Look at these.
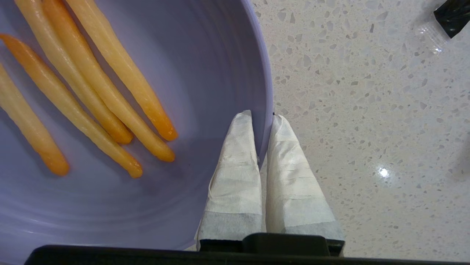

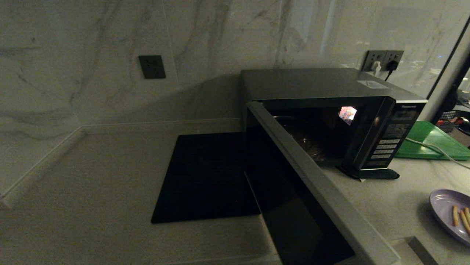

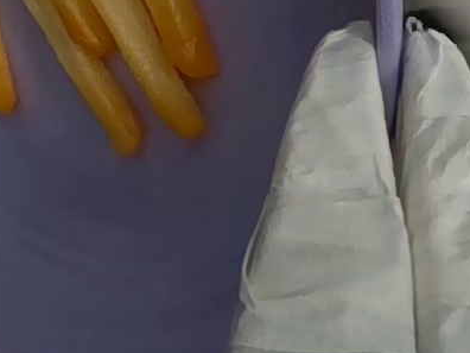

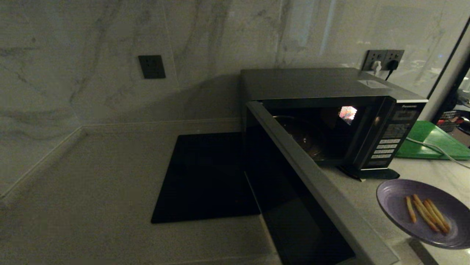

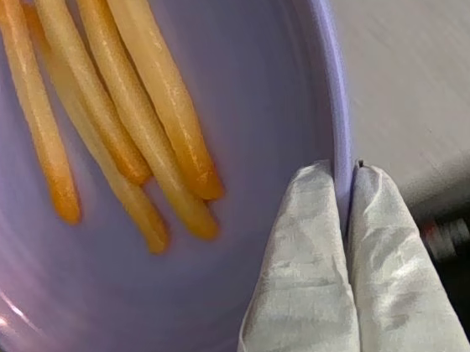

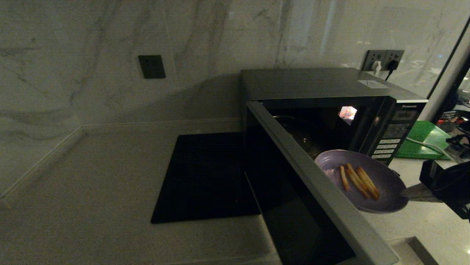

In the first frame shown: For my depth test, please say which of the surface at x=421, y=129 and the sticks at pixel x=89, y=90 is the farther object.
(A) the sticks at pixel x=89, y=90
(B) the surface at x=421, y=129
B
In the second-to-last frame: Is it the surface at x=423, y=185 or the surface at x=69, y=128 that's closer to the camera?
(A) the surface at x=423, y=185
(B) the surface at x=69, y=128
B
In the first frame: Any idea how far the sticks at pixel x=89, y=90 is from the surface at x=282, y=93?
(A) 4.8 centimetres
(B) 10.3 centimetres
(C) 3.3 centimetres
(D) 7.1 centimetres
B
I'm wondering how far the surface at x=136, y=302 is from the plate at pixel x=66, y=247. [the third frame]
2.7 centimetres
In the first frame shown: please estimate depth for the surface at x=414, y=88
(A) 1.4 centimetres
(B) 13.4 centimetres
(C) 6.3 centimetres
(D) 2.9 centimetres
B
